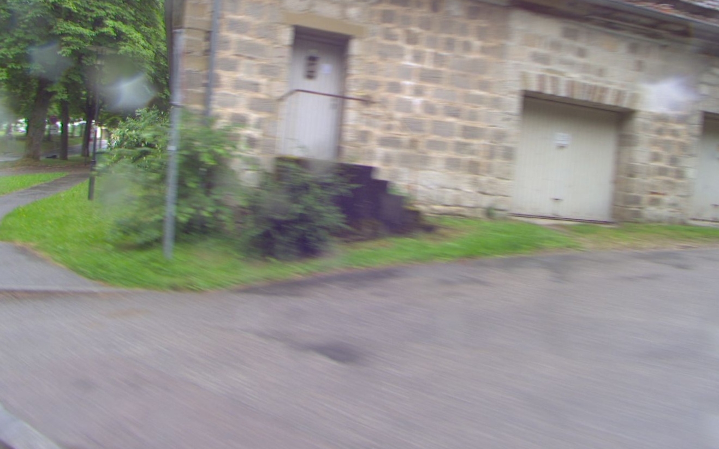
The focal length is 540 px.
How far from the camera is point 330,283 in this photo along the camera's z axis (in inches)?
248

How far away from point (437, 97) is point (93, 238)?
590cm

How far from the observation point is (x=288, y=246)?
6.90 meters

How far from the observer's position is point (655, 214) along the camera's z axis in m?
11.0

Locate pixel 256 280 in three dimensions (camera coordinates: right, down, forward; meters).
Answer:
(-1.18, 0.61, 6.17)

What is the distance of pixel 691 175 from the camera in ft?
36.9

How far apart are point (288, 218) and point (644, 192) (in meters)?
7.80

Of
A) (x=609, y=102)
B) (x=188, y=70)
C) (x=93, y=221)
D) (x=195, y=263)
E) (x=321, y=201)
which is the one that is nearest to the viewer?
(x=195, y=263)

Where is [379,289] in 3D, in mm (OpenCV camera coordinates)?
(205, 654, 5657)

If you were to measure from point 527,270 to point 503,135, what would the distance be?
12.6ft

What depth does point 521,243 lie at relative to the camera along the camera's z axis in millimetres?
7856

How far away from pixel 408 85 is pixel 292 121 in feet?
6.66

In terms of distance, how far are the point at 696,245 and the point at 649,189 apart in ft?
6.82

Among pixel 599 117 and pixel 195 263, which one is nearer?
pixel 195 263

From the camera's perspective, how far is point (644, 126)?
10.8 m

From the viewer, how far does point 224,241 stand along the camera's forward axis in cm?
755

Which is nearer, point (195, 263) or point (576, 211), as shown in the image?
point (195, 263)

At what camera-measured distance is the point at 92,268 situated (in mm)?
6349

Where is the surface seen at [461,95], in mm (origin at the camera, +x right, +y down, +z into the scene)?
(1773, -2165, 9313)

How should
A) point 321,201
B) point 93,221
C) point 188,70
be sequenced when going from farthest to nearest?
point 93,221
point 188,70
point 321,201

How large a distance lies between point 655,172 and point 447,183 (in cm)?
473

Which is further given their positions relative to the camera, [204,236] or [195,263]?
[204,236]

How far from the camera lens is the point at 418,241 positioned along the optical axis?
7728mm
